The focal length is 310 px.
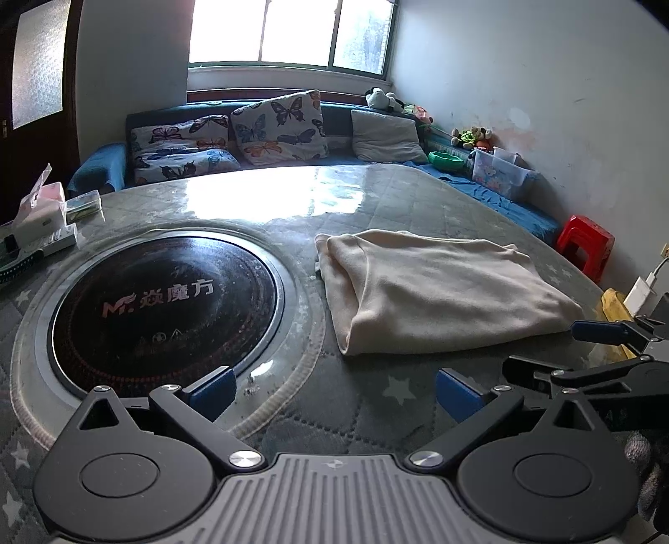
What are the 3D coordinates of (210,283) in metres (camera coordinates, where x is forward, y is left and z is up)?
(0.280, 0.119, 0.010)

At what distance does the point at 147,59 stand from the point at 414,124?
2098mm

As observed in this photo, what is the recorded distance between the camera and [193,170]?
1448 millimetres

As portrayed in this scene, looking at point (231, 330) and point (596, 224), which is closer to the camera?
point (231, 330)

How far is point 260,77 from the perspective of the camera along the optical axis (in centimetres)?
217.1

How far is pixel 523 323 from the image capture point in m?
0.254

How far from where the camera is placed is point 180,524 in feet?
0.123

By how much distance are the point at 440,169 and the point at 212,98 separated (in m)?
1.773

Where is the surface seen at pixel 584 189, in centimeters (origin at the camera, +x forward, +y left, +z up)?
(148.2, -163.9, 69.4)

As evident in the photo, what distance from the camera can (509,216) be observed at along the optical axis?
1535 millimetres

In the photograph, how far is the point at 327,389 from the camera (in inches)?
7.99

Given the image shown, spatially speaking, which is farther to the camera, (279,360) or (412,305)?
(412,305)

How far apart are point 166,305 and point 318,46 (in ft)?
10.506

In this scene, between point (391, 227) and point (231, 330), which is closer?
point (231, 330)

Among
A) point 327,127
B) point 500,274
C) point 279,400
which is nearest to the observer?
point 279,400

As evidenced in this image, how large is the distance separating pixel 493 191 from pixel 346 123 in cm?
117.6

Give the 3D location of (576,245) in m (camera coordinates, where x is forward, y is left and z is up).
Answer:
(1.493, -1.491, 0.310)

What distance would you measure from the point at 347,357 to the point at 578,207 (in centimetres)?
218.0

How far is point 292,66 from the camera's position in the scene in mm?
2316

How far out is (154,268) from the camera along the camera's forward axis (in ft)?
0.953

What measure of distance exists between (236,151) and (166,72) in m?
0.796

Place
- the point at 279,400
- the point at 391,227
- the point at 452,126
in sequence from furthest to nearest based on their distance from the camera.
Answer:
the point at 452,126
the point at 391,227
the point at 279,400

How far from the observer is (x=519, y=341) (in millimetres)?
262
